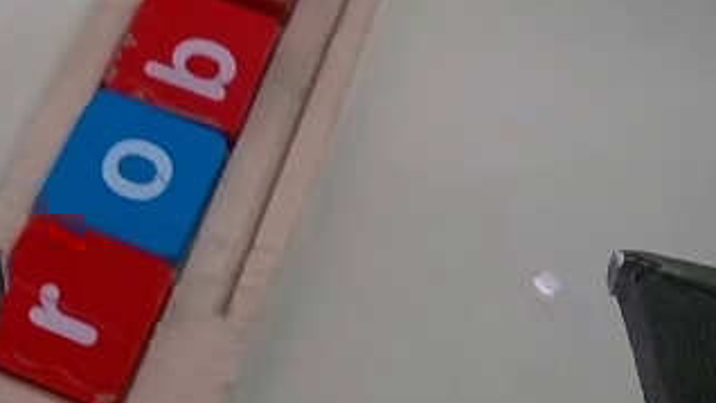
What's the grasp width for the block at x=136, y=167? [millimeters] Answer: 31mm.
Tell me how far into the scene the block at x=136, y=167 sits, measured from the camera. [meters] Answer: 0.181m.
